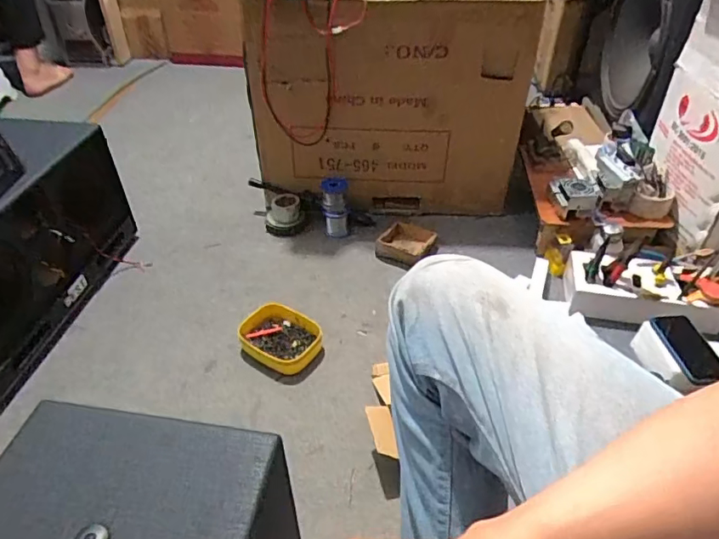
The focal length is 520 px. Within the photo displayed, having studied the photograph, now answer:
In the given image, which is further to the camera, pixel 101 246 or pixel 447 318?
pixel 101 246

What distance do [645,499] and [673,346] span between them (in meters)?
0.665

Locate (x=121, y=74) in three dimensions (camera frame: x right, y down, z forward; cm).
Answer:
(-100.6, -82.3, 221.2)

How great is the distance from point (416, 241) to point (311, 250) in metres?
0.248

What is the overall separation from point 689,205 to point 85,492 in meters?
1.194

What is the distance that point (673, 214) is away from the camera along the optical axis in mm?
1097

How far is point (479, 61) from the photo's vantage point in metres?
1.090

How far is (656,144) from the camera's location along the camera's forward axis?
117.8cm

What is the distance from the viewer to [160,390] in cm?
94.7

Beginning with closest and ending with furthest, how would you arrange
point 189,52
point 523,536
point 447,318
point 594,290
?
point 523,536
point 447,318
point 594,290
point 189,52

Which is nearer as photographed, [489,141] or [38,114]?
[489,141]

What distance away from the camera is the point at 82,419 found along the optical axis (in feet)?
1.835

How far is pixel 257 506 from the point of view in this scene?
0.488 m

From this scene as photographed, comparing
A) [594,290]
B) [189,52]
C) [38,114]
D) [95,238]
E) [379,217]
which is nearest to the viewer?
[594,290]

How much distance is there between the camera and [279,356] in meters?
0.985

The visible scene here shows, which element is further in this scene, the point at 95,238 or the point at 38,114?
the point at 38,114

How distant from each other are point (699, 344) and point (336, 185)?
0.775m

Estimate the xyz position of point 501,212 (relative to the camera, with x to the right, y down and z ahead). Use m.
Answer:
(0.360, -0.144, 1.334)

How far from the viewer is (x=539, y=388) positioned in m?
0.438

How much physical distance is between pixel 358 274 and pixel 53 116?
5.323 feet

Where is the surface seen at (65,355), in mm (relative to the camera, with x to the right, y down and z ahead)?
(-560, 164, 996)

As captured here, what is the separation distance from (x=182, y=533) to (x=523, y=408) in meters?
0.320

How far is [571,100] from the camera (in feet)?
5.791
